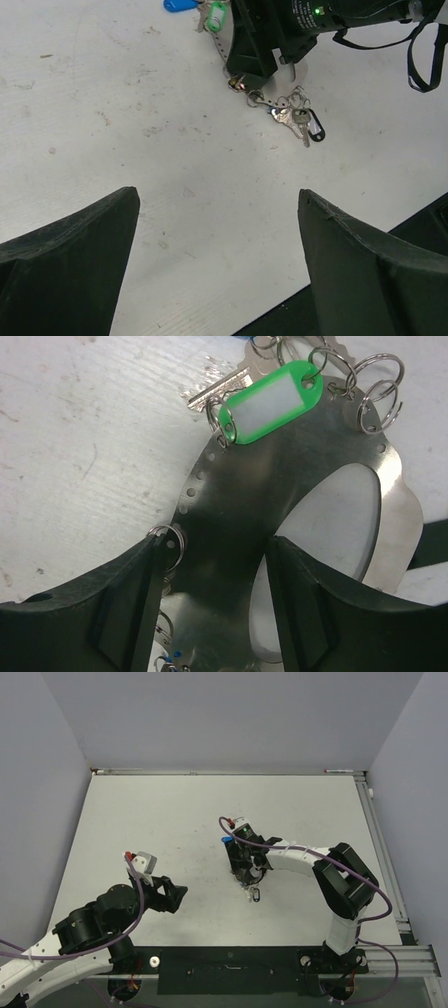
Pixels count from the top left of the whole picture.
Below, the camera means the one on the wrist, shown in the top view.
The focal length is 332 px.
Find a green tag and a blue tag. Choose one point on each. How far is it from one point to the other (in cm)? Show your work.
Green tag: at (215, 16), depth ~ 43.0 cm
Blue tag: at (178, 3), depth ~ 42.8 cm
Offset in the image plane ~ 5.0 cm
Depth offset = 43.0 - 42.8 = 0.2 cm
Straight-line distance = sqrt(offset in the image plane**2 + depth offset**2) = sqrt(5.0**2 + 0.2**2) = 5.0 cm
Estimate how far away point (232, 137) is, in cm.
39.3
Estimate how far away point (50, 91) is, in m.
0.35
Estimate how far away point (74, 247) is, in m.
0.09
